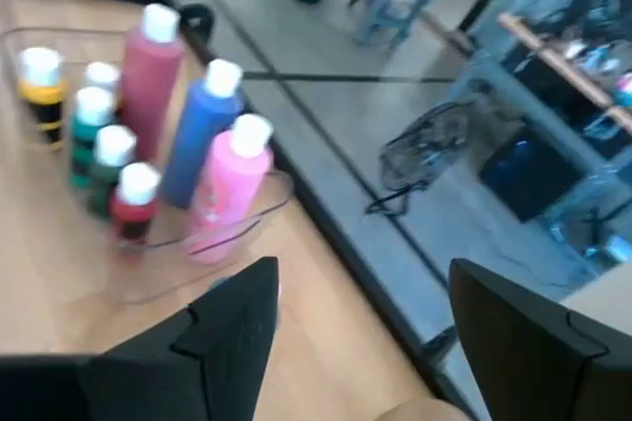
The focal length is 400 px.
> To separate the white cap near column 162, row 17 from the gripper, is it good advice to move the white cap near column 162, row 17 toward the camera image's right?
no
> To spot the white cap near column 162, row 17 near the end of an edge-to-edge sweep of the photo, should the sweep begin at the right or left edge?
right
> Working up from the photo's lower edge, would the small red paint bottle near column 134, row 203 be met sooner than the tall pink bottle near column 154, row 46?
yes
